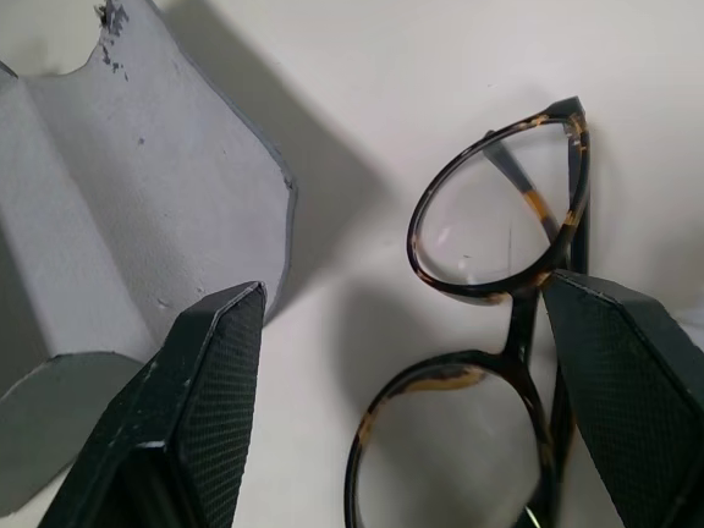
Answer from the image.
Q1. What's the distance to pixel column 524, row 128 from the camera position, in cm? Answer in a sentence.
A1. From the viewpoint of this photo, pixel column 524, row 128 is 14.8 cm away.

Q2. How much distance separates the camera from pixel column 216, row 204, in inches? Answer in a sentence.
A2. From where the picture was taken, pixel column 216, row 204 is about 6.3 in away.

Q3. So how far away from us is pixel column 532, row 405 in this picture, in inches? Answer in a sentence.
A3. Measured from the camera, pixel column 532, row 405 is 4.5 in away.

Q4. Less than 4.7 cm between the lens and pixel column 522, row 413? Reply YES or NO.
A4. NO

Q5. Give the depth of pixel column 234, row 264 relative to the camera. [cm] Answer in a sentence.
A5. The camera sees pixel column 234, row 264 at a depth of 14.9 cm.

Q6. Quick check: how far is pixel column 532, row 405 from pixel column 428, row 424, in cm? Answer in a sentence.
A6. The distance separating pixel column 532, row 405 and pixel column 428, row 424 is roughly 2.5 cm.

